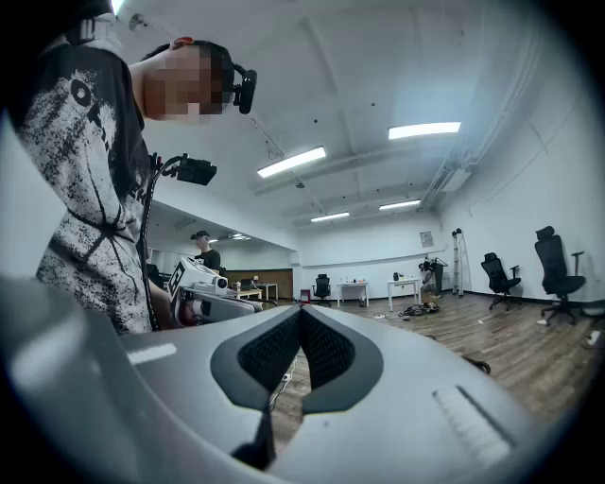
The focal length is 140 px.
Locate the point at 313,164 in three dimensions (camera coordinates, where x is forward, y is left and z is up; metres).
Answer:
(3.211, -0.268, 1.744)

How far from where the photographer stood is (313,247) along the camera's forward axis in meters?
6.158

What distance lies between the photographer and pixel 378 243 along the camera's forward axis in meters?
5.061

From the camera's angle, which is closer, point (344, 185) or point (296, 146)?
point (296, 146)

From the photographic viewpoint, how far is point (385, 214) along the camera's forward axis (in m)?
4.959

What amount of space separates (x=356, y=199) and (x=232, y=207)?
374.5 centimetres

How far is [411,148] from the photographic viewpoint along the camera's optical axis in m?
2.409

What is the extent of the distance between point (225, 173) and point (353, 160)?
120.62 inches

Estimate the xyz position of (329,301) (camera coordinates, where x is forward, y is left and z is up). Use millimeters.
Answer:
(5370, -1087, -2547)

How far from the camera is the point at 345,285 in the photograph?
15.035 feet

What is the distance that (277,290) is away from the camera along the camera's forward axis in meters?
6.352

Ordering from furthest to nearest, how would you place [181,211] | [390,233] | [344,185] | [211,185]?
[390,233]
[344,185]
[211,185]
[181,211]

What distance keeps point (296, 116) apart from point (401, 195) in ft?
12.424

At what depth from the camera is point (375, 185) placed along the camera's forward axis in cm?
383.2

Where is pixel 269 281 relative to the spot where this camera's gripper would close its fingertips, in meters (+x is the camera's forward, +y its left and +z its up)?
(6.447, 1.535, -2.040)

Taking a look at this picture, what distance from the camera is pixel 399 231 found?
4.788 m

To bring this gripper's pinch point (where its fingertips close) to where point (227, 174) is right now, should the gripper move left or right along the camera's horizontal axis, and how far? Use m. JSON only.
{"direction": "left", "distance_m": 1.835}

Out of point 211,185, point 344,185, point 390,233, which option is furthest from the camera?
point 390,233

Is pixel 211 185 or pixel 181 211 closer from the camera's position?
pixel 181 211

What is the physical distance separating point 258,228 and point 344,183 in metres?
2.805

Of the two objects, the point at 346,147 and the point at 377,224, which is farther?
the point at 377,224

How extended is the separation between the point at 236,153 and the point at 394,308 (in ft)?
18.350

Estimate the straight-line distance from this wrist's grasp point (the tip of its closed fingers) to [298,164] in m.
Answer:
2.481

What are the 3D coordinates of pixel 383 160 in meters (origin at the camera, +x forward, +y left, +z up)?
(2.720, -1.816, 1.730)

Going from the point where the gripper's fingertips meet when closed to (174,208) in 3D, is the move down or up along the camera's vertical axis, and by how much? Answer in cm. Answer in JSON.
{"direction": "up", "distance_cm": 54.9}

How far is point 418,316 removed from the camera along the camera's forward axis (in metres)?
2.337

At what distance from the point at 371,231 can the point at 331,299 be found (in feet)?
10.305
